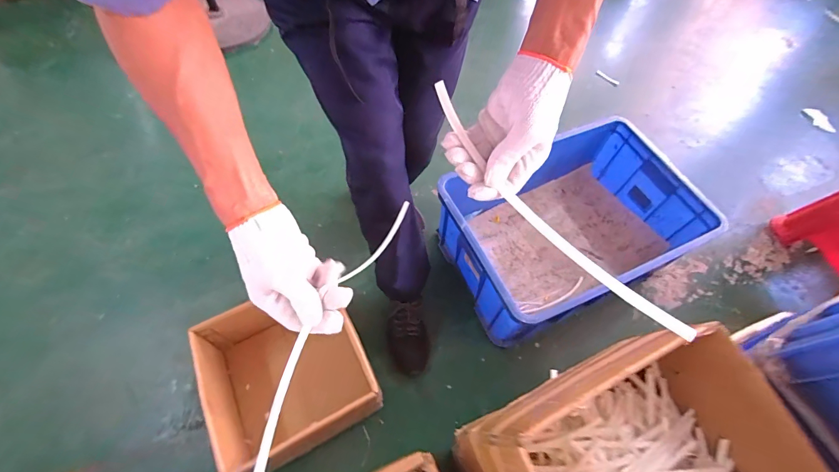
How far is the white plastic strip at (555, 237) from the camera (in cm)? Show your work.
Edge pixels: (435, 90), (690, 342)
Actual size: about 36.3 cm
Apparent size = sqrt((690 - 435)^2 + (342 - 90)^2) = 359 px
Focal length: about 370 px
Depth = focal length * actual size / apparent size = 370 * 36.3 / 359 = 37.4 cm
